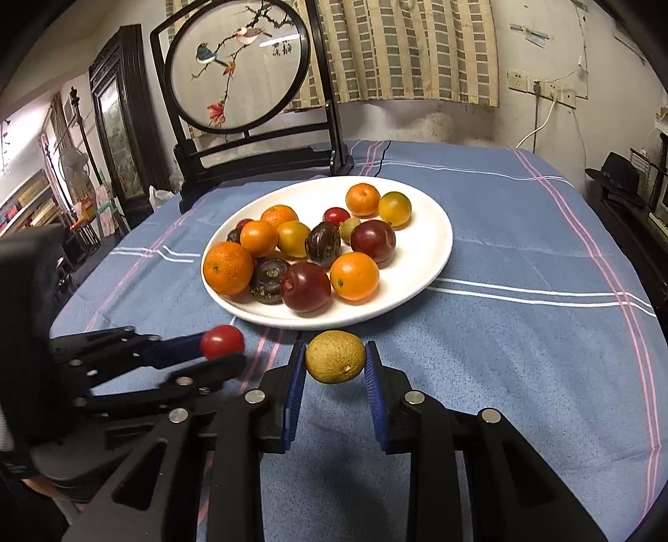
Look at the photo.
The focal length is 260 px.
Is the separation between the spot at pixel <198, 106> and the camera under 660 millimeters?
yes
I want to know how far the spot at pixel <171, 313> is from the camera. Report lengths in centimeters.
Depth: 23.9 centimeters.
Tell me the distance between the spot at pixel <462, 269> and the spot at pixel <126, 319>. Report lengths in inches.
Roughly 15.4 inches in a straight line.
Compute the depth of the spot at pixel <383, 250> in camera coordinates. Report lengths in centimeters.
Looks like 21.9 centimeters.
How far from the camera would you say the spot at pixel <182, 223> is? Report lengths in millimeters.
Looks like 413 millimeters.
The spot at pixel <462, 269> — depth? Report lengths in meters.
It's about 0.225 meters away.
